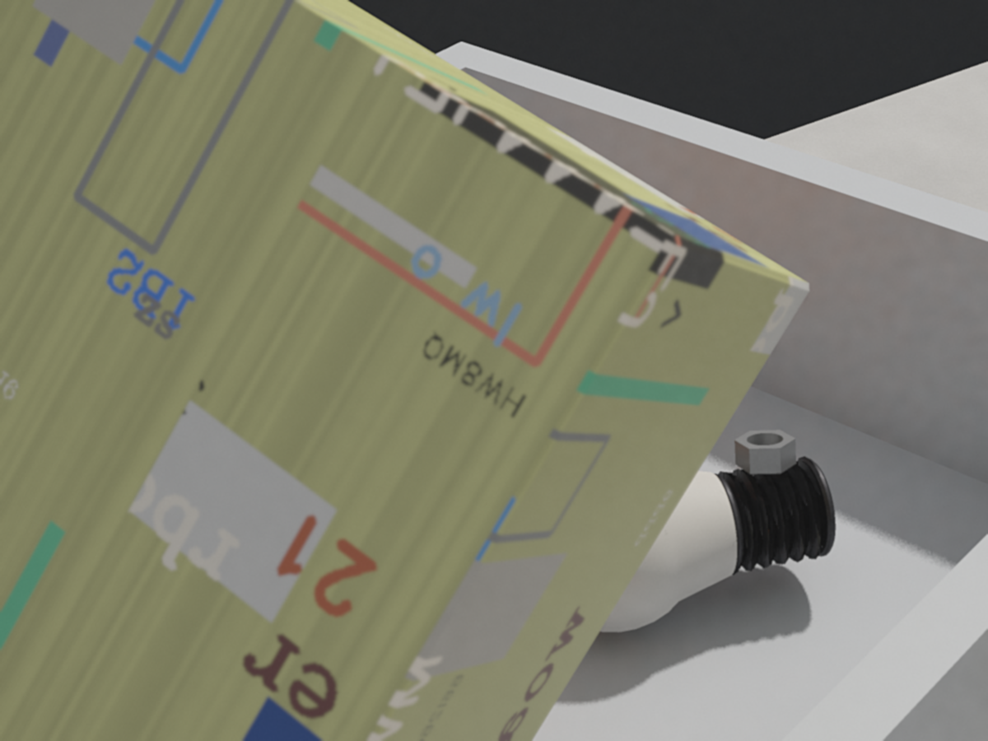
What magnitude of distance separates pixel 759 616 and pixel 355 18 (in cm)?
25.5

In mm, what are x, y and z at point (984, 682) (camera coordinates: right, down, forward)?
(95, 60, 361)

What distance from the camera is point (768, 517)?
452 mm

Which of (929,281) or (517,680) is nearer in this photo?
(517,680)

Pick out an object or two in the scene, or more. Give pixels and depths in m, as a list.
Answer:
- nut (765, 452): 0.454 m

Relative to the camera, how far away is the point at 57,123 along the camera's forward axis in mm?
229

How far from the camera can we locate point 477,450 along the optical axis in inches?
8.07

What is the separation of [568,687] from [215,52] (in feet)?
0.840

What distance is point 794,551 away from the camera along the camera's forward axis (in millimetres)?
460

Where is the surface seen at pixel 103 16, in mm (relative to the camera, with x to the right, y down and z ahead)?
(-47, -43, 227)

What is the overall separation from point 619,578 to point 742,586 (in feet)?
0.742

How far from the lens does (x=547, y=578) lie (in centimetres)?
22.8

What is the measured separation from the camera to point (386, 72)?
212 millimetres

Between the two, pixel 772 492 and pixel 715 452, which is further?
pixel 715 452

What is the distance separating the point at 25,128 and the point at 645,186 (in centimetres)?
8.2

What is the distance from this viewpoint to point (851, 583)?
0.474 metres

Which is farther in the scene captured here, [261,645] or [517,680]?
[517,680]

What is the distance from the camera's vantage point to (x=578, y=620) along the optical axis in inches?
9.82
